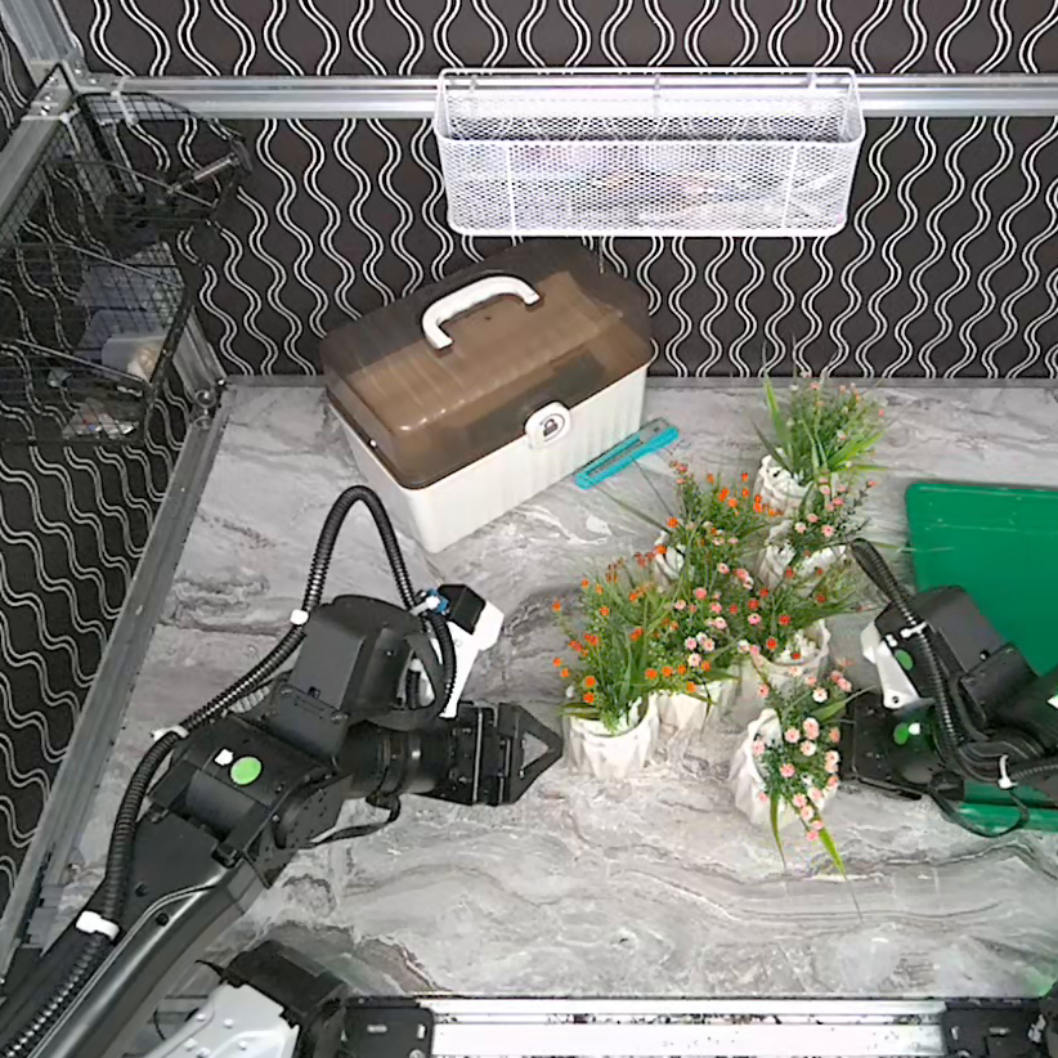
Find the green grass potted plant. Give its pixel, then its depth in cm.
(823, 426), 102.0 cm
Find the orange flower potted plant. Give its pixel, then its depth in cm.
(614, 667), 80.5 cm
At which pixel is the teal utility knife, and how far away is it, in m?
(654, 438), 1.156 m
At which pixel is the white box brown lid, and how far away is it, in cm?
(454, 399), 92.2 cm
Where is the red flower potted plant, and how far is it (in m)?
(718, 516), 0.915 m
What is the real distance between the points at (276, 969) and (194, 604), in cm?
46.1
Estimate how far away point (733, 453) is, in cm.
115.5
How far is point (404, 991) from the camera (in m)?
0.79
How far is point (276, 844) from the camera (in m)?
0.51
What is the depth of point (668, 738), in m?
0.93
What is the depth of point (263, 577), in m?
1.04
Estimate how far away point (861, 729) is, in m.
0.71
